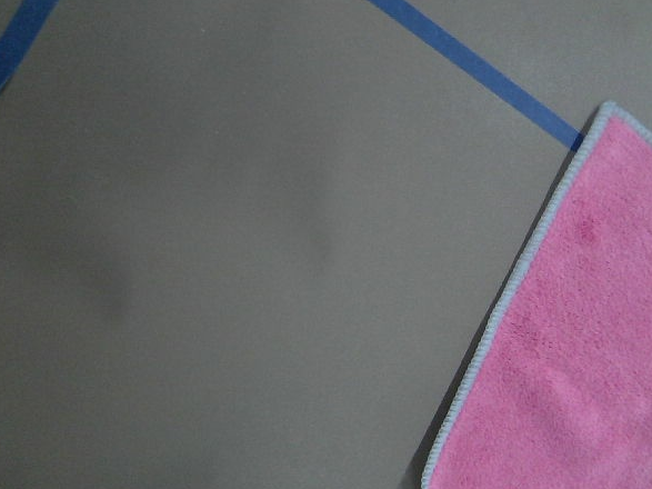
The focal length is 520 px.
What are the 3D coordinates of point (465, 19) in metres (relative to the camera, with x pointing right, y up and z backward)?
(0.066, 0.106, -0.244)

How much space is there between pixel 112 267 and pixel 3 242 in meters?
0.042

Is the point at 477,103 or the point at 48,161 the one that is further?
the point at 477,103

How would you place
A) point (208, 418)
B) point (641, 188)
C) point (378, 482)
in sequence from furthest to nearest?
point (641, 188) → point (378, 482) → point (208, 418)

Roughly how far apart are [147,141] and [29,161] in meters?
0.045

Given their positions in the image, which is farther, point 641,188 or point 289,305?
point 641,188

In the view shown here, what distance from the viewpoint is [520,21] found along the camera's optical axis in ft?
0.823

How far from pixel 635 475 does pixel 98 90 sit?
339 mm

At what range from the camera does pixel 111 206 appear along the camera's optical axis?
0.695ft

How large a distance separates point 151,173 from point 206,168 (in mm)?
22

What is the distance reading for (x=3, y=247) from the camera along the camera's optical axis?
20.3 centimetres

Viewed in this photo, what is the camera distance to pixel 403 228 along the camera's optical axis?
0.245m

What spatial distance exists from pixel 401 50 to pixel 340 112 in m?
0.041

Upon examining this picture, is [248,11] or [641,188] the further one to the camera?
[641,188]

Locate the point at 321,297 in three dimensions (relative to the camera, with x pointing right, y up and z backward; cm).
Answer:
(-0.2, -2.4, -23.8)

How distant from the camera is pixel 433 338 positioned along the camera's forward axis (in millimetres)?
254

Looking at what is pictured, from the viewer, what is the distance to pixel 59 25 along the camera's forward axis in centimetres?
20.2

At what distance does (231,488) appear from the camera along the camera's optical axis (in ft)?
0.772

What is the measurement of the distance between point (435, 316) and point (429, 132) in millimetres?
89

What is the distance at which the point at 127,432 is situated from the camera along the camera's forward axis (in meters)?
0.221

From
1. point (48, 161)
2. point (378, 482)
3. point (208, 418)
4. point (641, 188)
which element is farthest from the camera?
point (641, 188)

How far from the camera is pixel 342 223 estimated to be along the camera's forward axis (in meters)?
0.237

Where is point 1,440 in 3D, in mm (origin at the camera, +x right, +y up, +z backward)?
(-133, -80, -209)
